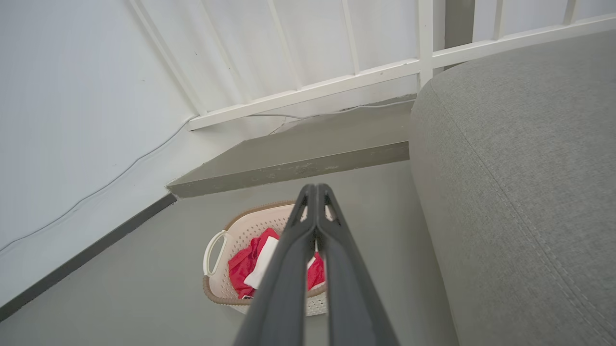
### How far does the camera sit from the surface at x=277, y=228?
0.595 meters

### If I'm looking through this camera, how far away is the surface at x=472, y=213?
0.247 meters

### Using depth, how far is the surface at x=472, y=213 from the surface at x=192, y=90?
0.893 meters

